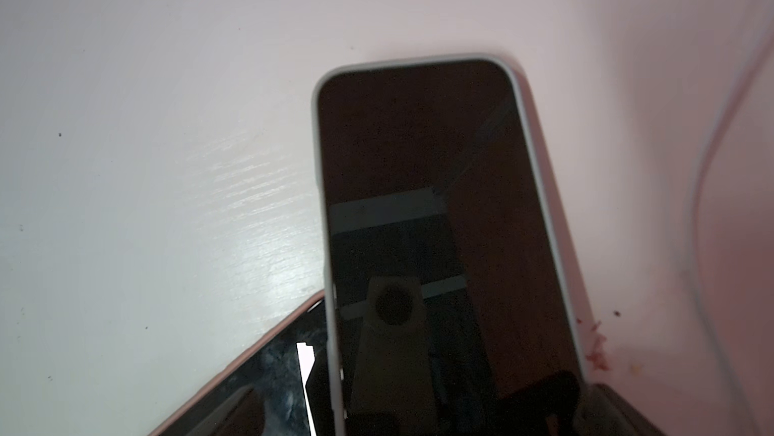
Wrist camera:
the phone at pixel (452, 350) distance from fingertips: 0.02 meters.
